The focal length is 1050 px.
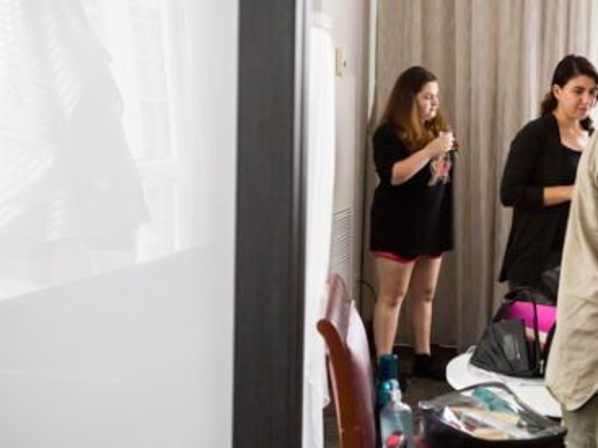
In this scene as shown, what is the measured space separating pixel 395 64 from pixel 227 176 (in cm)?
366

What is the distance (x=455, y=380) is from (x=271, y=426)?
1.39 meters

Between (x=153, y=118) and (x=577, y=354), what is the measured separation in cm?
103

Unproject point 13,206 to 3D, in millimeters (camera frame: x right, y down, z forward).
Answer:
(-364, -24, 1412)

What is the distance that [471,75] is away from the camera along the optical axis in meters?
4.77

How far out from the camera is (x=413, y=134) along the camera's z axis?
13.8 ft

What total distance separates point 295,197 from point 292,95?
12 cm

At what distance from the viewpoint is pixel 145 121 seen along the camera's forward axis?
1.34 m

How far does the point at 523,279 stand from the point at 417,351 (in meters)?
0.75

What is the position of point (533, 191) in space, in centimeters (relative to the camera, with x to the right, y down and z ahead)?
(90, -12, 393)

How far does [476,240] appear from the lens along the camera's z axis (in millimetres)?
4856

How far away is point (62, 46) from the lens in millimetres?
1360

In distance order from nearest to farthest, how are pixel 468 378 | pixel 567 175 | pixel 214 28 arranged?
pixel 214 28, pixel 468 378, pixel 567 175

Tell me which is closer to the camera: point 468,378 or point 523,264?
point 468,378

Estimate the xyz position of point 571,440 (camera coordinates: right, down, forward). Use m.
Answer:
(0.53, 0.43, 2.03)

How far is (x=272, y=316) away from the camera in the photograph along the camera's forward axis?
1.29 m

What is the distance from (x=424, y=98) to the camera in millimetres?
4206

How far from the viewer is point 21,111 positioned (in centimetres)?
139

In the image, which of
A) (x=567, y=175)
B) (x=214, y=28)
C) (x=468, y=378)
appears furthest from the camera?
(x=567, y=175)

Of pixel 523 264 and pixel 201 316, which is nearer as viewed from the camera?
pixel 201 316

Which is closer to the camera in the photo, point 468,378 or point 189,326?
point 189,326

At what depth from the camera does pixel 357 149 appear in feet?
15.8

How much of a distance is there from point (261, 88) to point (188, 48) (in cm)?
12
